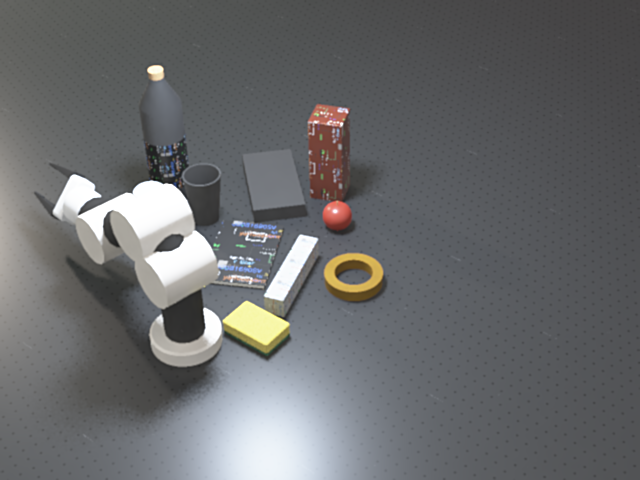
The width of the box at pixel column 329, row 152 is 0.3 feet.
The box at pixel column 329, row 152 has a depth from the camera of 7.3 feet.
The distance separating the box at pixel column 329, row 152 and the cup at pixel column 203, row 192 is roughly 0.9 feet.
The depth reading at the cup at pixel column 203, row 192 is 7.1 feet.
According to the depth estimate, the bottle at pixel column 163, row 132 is 7.1 feet from the camera.
